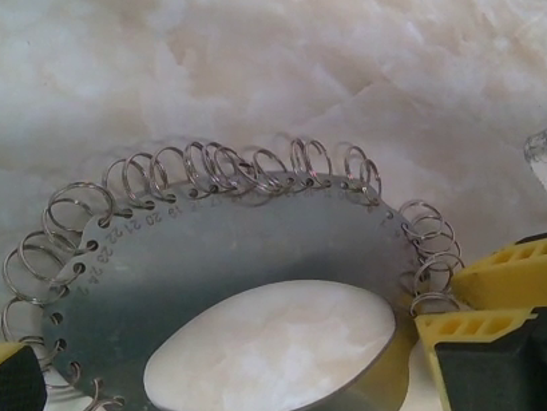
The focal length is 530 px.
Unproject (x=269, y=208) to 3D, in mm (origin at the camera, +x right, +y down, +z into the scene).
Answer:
(-2, 1, 235)

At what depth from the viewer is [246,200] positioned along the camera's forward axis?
231 millimetres

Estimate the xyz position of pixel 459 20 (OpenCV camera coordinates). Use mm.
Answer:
(128, -127, 350)

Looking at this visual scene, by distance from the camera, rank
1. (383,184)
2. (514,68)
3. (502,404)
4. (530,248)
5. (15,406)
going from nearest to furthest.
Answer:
1. (15,406)
2. (502,404)
3. (530,248)
4. (383,184)
5. (514,68)

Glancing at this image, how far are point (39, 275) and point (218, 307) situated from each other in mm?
67

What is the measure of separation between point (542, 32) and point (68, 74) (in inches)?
13.54

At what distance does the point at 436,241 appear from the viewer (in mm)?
271

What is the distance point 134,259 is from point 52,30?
10.9 cm

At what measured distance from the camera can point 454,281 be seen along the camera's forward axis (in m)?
0.252

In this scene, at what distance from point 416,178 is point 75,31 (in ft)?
0.601

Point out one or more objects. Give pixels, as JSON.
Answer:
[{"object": "large flat grey metal keyring", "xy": [230, 257]}]

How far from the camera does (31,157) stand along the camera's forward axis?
0.207 meters

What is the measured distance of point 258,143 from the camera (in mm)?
250

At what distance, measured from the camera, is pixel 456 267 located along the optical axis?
0.269m

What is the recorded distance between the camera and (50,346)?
0.184 meters

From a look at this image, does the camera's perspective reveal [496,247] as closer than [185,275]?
No

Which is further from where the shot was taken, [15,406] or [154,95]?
[154,95]

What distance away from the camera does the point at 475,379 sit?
18.6cm
